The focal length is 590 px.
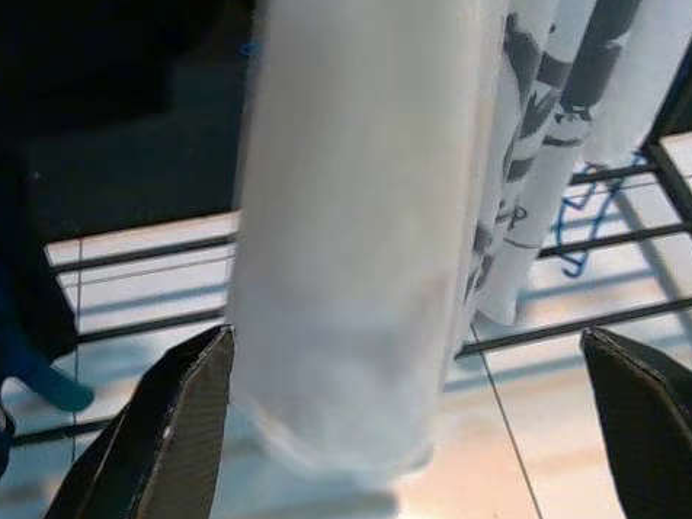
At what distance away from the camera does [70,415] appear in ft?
2.40

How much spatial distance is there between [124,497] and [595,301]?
2.781ft

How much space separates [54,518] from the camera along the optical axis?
67mm

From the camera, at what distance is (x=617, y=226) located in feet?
2.91

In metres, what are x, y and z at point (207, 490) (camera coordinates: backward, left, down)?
(-0.092, 0.022, 0.037)

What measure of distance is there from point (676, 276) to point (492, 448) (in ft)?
1.30

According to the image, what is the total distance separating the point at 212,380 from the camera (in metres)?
0.10

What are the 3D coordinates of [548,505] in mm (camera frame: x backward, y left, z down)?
(-677, -241, 292)

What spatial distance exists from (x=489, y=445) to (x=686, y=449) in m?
0.69

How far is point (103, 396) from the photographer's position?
29.18 inches

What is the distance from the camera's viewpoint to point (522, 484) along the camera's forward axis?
2.264 ft

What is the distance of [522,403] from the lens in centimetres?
74.6

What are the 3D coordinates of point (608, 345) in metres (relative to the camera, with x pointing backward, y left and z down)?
(-0.101, -0.046, 0.015)

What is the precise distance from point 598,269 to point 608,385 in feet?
2.67

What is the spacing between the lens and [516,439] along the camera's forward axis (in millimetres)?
721

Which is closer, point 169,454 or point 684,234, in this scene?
point 169,454

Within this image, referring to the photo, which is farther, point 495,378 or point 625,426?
point 495,378

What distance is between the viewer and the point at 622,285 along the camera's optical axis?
2.748 feet

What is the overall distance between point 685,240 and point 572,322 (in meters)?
0.27

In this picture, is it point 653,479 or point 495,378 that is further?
point 495,378
